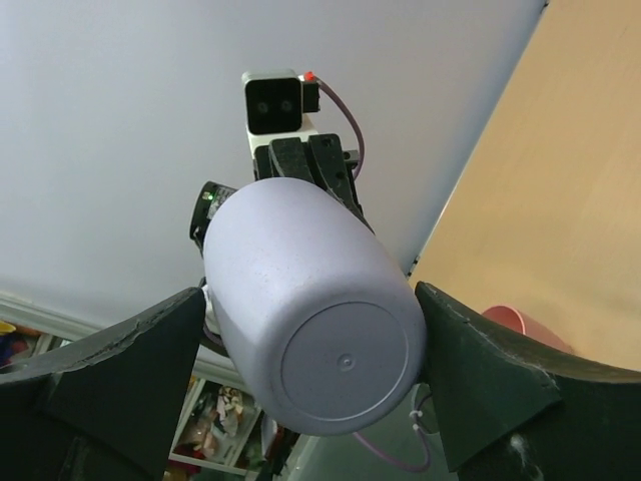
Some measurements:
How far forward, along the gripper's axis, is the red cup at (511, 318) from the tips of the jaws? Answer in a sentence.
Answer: Projected onto the approach axis, the distance from the fingertips to the red cup at (511, 318) comes to 147 millimeters.
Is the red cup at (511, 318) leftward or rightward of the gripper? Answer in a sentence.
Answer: The red cup at (511, 318) lies to the gripper's right.
